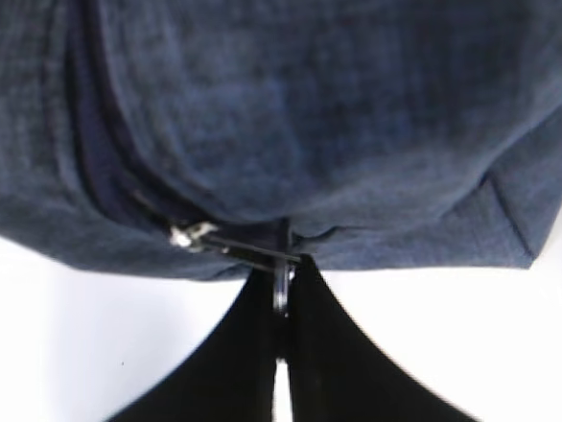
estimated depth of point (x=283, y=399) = 22.9cm
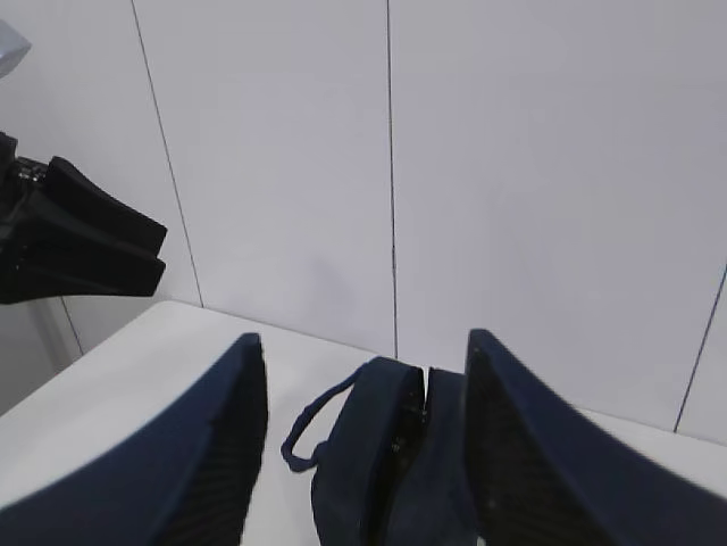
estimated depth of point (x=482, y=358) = 10.3cm
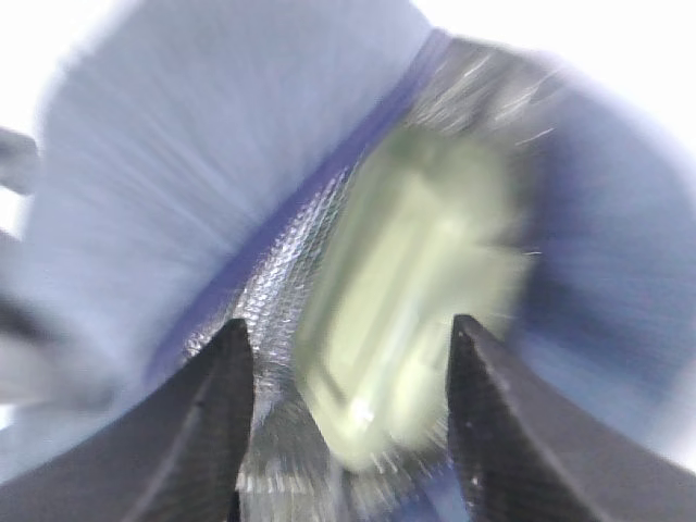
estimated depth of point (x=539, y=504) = 6.7cm
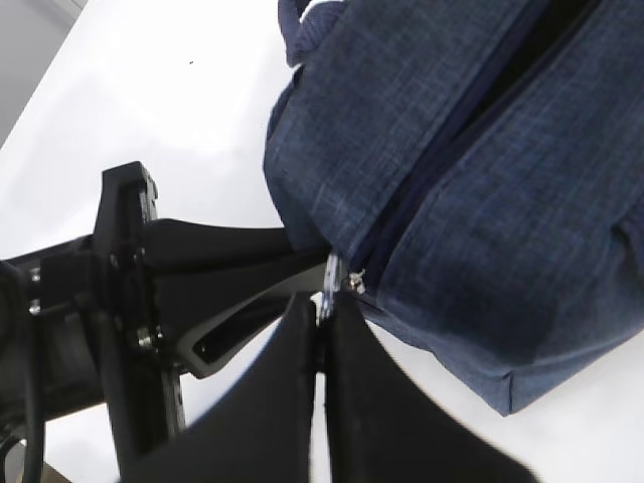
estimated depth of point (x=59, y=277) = 16.5cm
